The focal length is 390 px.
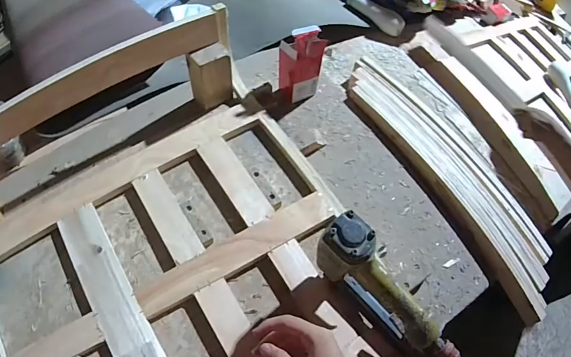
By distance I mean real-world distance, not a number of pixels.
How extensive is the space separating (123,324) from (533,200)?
2.976 feet

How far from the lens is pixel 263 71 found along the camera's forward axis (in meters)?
0.870

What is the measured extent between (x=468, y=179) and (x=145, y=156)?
2.054 ft

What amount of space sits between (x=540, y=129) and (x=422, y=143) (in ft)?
1.075

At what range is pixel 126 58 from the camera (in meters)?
0.619

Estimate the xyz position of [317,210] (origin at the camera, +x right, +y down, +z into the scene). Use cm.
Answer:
(5.2, 5.1, 65.0)

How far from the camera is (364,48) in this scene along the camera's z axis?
3.324 ft

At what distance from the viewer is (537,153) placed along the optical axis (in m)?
0.864

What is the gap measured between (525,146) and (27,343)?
1.161m

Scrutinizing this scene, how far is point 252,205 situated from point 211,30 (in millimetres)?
329

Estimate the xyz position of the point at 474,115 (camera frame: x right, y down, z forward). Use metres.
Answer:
(0.497, -0.181, 0.933)

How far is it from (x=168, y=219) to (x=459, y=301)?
1.739 ft

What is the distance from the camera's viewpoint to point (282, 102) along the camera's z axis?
0.811 meters

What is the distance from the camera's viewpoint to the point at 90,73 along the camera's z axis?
598 mm

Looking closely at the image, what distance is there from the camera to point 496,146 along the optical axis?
87.7 cm

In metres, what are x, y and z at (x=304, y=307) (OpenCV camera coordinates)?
(0.032, 0.189, 0.566)

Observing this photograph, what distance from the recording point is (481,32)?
3.736ft

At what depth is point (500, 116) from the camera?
946 millimetres
